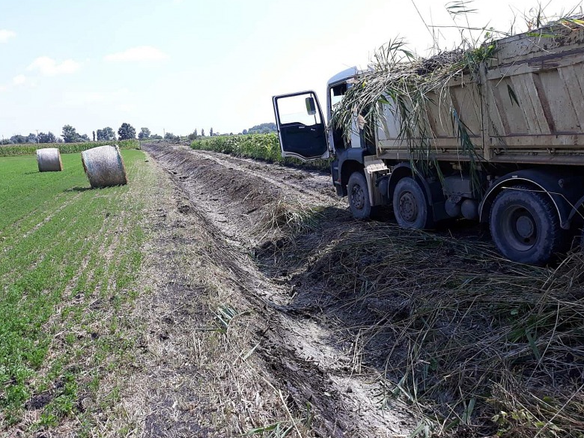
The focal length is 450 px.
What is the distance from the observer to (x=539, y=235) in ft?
17.2

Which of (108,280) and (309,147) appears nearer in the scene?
(108,280)

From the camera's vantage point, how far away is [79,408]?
373cm

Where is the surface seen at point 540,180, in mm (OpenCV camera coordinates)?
(2796, -429, 5078)

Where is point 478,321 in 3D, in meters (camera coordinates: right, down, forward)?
(1.87, 1.03, 4.52)

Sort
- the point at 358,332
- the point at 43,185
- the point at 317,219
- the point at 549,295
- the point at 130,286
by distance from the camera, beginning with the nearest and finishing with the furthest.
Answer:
the point at 549,295 < the point at 358,332 < the point at 130,286 < the point at 317,219 < the point at 43,185

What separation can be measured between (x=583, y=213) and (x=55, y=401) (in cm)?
549

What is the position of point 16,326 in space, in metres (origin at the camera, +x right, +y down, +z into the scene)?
(-3.15, 1.24, 5.20)

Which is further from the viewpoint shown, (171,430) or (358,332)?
(358,332)

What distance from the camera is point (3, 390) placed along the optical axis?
3991mm

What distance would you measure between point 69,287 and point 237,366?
3571 mm

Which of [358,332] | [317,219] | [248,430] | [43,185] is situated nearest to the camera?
[248,430]

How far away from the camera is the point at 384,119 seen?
24.5ft

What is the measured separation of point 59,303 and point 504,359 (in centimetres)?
533

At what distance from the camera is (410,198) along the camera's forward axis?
7811 millimetres

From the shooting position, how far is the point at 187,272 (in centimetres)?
705

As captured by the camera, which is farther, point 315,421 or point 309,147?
point 309,147

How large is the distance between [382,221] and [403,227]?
132 cm

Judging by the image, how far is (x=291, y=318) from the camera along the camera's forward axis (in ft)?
19.1

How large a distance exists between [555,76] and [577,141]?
72 centimetres

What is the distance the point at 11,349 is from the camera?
4.66m

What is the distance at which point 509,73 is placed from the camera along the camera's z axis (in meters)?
5.14

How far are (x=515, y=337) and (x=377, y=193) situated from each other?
5074 millimetres
